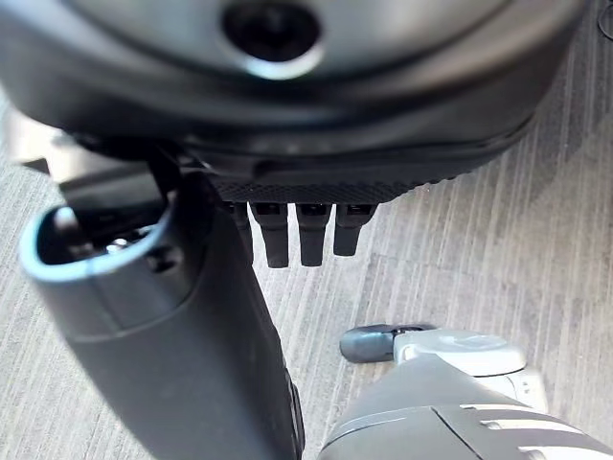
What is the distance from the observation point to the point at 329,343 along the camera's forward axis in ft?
1.867

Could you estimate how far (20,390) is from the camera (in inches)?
22.41

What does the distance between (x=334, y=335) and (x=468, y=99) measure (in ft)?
1.850

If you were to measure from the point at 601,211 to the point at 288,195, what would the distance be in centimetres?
85.1

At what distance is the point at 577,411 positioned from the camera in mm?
565

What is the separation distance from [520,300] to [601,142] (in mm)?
430

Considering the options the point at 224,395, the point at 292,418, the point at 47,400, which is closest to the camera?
the point at 224,395

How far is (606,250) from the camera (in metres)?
0.620

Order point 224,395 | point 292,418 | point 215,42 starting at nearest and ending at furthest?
point 215,42
point 224,395
point 292,418

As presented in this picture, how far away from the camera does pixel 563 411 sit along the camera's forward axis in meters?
0.560

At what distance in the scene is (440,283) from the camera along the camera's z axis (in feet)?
1.954

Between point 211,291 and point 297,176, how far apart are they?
0.110 ft

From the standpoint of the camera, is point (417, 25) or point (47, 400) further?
point (47, 400)

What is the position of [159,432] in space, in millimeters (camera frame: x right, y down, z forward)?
(-35, 46, 70)

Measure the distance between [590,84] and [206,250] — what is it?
1001mm

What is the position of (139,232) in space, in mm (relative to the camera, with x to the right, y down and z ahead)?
(-33, -2, 58)

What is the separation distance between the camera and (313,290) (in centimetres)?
58.4

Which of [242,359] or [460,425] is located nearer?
[242,359]

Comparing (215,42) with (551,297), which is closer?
(215,42)

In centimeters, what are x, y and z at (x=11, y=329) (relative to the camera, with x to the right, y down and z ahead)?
(-60.3, 18.1, 58.5)

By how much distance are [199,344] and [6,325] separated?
2.642 ft

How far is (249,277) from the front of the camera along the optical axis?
3.05 inches

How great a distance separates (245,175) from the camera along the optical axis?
66 mm
